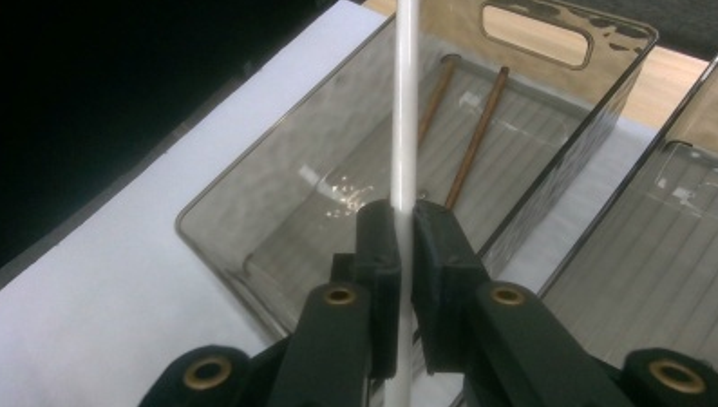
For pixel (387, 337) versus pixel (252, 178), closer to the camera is pixel (387, 337).
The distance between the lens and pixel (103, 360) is 290 mm.
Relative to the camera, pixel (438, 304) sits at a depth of 74 mm.
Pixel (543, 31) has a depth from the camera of 270 mm.
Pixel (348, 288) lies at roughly 72 mm from the camera.
